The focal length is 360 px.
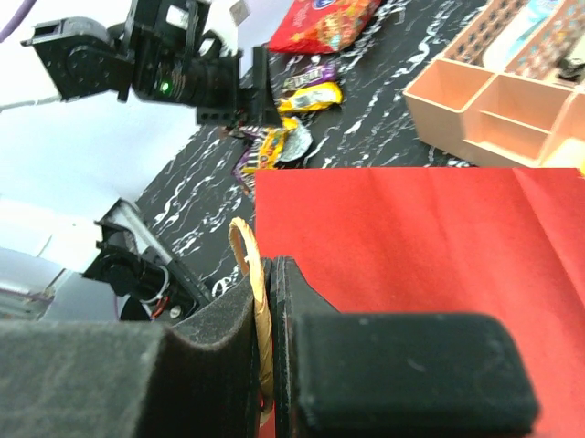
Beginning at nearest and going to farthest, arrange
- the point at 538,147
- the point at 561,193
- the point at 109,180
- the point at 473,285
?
the point at 473,285 → the point at 561,193 → the point at 538,147 → the point at 109,180

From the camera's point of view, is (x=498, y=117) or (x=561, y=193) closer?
(x=561, y=193)

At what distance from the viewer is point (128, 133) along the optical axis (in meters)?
0.76

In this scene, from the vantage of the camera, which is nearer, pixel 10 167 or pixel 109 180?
pixel 10 167

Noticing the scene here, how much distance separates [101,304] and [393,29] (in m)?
0.74

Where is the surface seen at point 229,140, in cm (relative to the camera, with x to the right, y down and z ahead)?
(-12.8, -16.7, 72.6)

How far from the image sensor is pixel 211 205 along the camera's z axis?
0.65 metres

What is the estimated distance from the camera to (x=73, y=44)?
0.32 m

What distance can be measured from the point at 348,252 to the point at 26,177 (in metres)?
0.71

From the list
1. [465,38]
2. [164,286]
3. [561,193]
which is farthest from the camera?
[164,286]

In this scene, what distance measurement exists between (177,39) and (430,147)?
0.34 metres

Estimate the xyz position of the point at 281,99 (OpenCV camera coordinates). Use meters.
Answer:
(-0.022, -0.228, 0.661)

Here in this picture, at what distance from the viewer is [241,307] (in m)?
0.09

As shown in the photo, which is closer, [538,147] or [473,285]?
[473,285]

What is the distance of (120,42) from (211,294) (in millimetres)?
348

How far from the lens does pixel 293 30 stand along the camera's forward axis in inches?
28.74

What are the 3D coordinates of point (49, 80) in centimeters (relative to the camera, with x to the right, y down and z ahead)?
(-22.6, -13.2, 33.0)

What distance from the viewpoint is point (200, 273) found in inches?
22.77

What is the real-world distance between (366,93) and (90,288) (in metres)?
0.64

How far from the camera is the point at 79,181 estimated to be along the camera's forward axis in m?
0.74

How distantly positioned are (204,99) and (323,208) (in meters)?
0.26

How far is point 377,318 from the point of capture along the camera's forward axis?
35 millimetres

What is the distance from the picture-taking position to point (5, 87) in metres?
0.32
